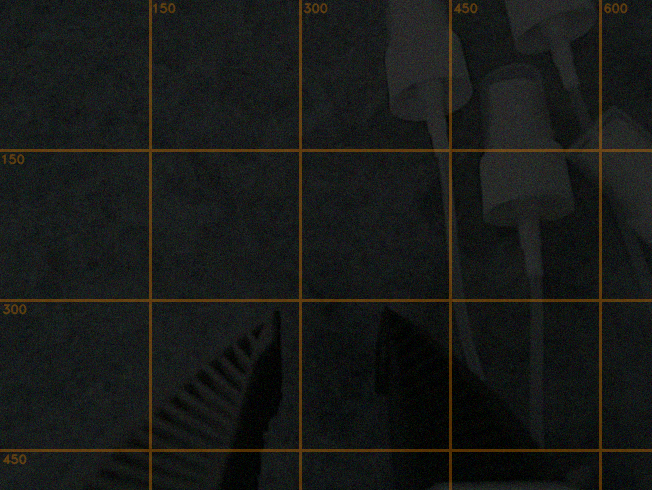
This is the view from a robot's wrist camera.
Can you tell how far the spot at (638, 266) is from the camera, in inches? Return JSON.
{"estimate_in": 5.6}

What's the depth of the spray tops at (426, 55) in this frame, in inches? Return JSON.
{"estimate_in": 5.9}

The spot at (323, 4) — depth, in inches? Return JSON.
{"estimate_in": 6.6}

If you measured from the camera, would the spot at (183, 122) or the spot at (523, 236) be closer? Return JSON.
{"estimate": "spot at (523, 236)"}

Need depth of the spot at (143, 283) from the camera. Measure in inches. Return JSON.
{"estimate_in": 6.1}

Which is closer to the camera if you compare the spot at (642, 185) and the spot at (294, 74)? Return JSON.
{"estimate": "spot at (642, 185)"}

